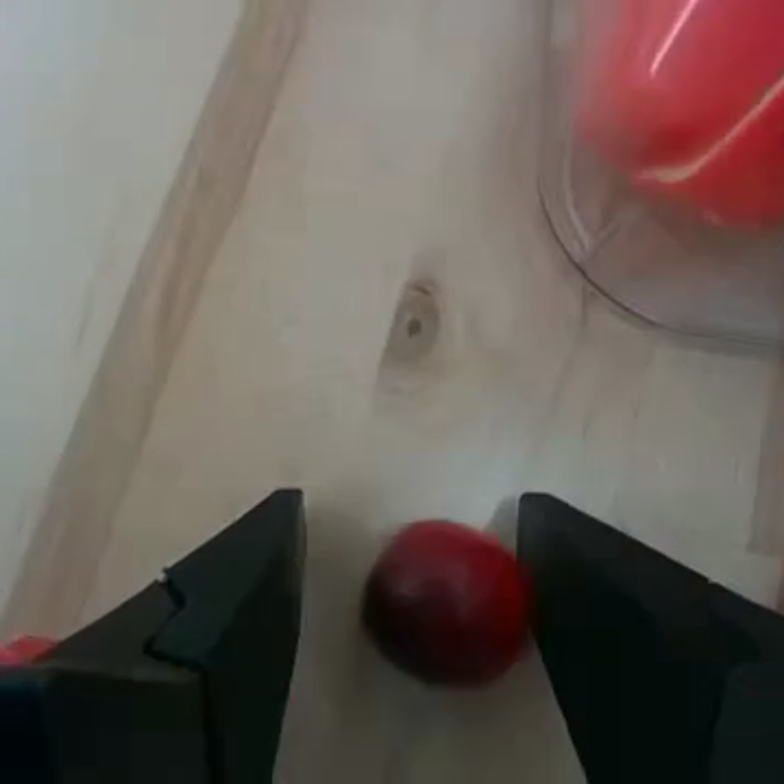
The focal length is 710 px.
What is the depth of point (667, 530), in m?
0.11
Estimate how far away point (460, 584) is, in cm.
9.9
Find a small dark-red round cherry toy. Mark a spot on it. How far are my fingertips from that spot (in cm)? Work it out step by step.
Where the fingertips would meet: at (413, 522), depth ~ 11.0 cm
Small dark-red round cherry toy: at (445, 602), depth ~ 9.9 cm
Forward = object depth - fingertip depth = 9.9 - 11.0 = -1.1 cm
Right of the fingertips ~ 0.4 cm
Down from the fingertips ~ 1.0 cm
Distance = sqrt(forward**2 + right**2 + down**2) = sqrt((-1.1)**2 + 0.4**2 + 1.0**2) = 1.5 cm
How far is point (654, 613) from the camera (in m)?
0.07
